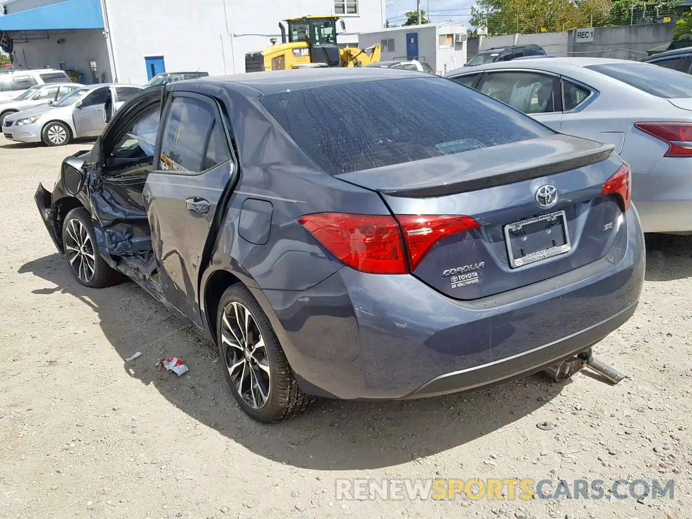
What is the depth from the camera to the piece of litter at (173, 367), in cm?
392.7
